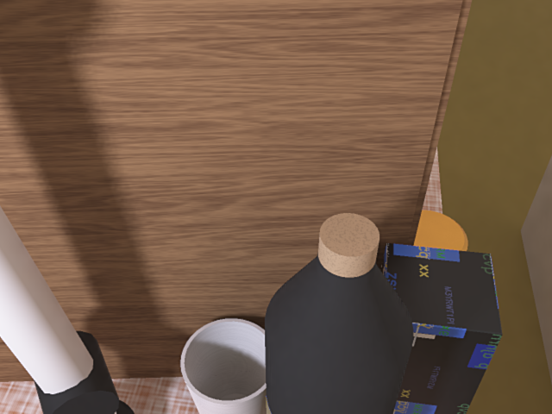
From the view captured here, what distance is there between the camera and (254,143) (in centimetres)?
39.3

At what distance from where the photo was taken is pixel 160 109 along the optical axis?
372 millimetres

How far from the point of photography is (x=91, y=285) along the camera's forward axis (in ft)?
1.603

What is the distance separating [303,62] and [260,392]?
0.839 feet

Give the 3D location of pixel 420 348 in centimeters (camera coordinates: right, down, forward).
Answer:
(10.0, 9.8, 42.2)

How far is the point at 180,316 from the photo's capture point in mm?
523

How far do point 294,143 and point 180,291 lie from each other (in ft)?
0.583

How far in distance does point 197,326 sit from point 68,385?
135 mm

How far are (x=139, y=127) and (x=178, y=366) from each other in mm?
286

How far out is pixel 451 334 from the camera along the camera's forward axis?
1.330ft

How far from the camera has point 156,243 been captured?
457 mm

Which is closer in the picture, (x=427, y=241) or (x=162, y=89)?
(x=162, y=89)

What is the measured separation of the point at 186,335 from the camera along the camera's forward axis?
1.786 ft

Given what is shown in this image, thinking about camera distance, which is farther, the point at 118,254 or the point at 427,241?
the point at 427,241

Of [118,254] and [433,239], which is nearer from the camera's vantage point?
[118,254]

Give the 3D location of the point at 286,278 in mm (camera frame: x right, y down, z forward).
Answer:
(9, 58, 492)

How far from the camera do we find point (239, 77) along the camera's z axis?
35.8cm

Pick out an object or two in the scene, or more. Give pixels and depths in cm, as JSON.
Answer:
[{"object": "box", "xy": [444, 324], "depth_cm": 40.3}, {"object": "bottle", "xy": [337, 329], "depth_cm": 32.0}, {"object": "cup", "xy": [226, 367], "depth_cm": 55.1}]
